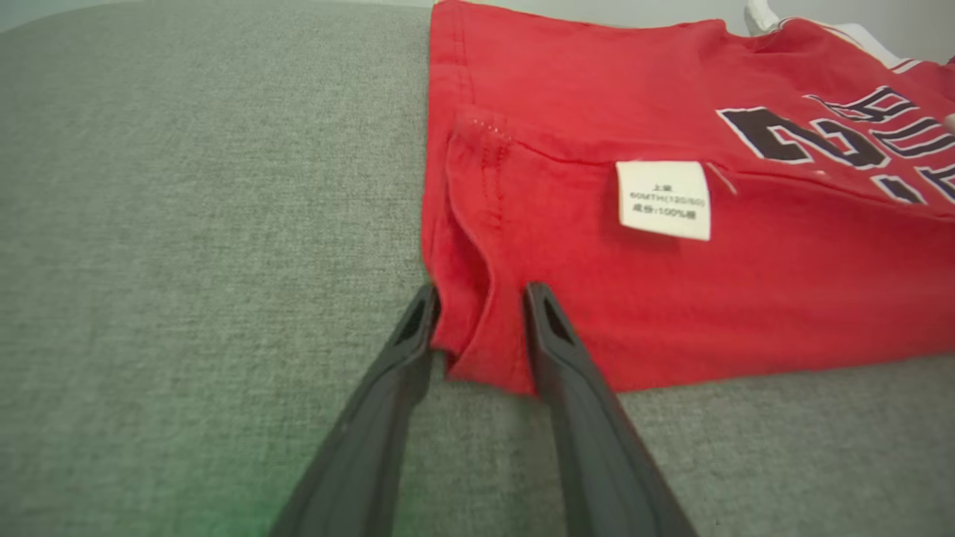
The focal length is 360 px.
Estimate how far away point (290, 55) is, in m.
0.172
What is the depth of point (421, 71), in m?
0.170
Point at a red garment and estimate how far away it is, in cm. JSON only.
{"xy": [814, 289], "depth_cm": 11.0}
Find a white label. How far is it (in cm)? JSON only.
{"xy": [665, 192], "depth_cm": 10.8}
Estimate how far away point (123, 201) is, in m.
0.108
